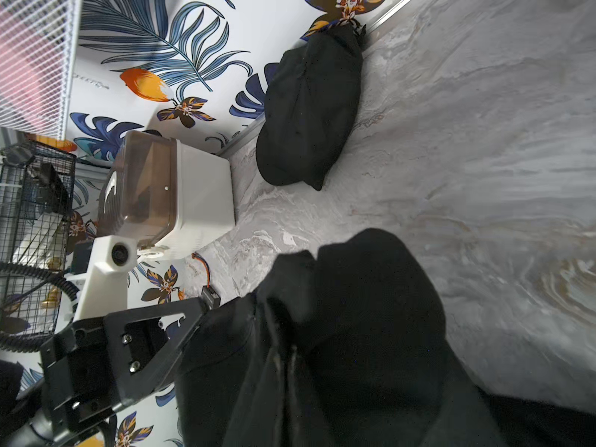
width (the black cap): 5 inches
distance from camera to the black cap: 13 inches
